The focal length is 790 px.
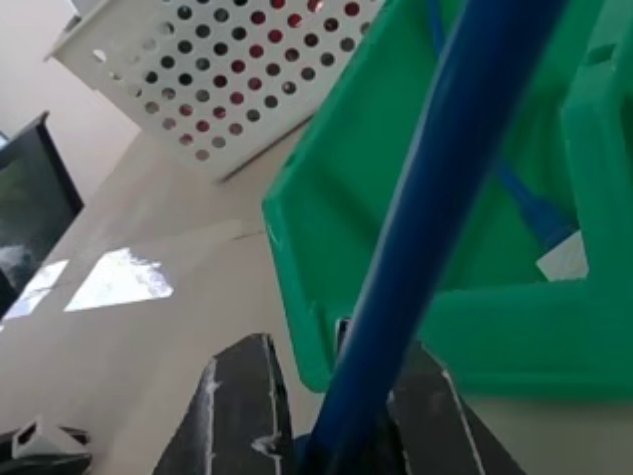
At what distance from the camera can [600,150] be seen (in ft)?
0.559

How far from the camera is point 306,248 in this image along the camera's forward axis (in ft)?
0.817

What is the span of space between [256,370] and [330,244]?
0.176m

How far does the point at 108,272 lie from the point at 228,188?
0.406ft

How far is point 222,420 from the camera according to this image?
73 mm

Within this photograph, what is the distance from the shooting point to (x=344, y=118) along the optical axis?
27.2 cm

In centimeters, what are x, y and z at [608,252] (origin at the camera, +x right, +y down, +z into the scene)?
(6.3, 0.3, 17.7)

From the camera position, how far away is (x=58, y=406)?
1.488ft

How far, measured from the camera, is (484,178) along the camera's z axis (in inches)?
2.29

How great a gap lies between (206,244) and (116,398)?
0.112m

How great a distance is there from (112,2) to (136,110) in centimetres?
7.0

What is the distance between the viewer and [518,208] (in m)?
0.285

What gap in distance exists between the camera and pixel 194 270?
1.502ft

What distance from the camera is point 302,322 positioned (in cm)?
24.4

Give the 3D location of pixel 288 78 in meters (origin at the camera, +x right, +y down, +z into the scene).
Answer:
(-0.018, -0.098, 0.489)

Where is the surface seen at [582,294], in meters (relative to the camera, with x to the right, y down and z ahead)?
(0.060, 0.013, 0.185)

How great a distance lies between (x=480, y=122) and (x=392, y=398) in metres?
0.033
